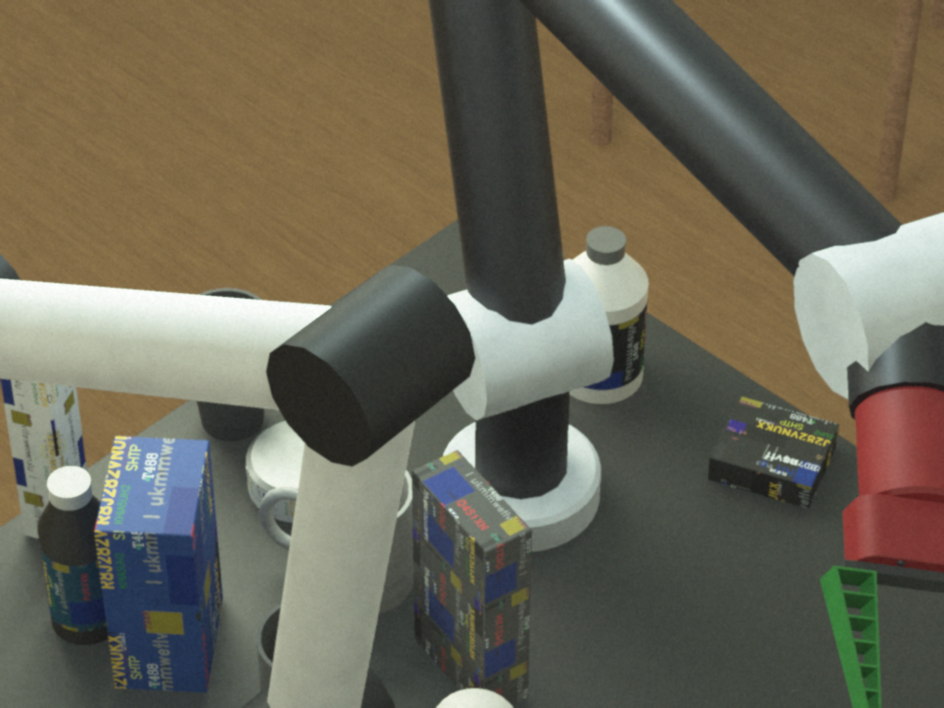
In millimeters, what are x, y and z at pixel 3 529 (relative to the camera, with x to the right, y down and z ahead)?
(-352, 132, 2151)

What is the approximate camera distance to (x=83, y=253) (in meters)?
3.611

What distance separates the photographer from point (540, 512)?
2.117 metres

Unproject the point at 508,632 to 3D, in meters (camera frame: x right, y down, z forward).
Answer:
(0.025, 0.192, 1.971)

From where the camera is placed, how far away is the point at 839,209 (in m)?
1.737

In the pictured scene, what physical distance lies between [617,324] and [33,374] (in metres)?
0.663

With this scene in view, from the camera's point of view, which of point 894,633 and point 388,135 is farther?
point 388,135

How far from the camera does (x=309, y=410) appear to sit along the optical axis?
1489 millimetres

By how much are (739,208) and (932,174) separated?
200.7cm

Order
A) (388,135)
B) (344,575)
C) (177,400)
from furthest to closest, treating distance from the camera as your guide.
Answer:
1. (388,135)
2. (177,400)
3. (344,575)

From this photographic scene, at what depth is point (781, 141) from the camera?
1.760 m

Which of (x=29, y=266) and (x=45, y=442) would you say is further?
(x=29, y=266)

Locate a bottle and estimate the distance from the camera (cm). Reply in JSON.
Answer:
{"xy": [72, 558], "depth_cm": 200.4}

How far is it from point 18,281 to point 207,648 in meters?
0.449

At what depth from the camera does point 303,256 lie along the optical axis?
3608 millimetres

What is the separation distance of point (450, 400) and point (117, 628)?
0.377 meters

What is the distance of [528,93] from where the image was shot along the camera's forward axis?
1944mm

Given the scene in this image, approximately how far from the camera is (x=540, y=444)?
209.0 cm
